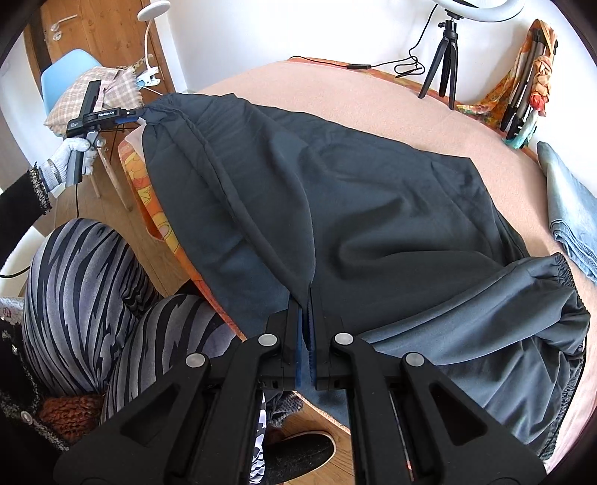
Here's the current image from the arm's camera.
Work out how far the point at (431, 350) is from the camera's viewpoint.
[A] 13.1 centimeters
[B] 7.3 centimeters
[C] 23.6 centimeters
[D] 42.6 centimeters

[A]

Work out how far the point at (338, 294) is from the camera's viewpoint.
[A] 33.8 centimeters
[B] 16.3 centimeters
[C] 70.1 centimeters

[B]

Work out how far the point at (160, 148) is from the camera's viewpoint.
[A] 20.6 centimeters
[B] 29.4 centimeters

[B]

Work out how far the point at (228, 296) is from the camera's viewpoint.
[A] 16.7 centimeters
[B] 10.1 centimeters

[A]

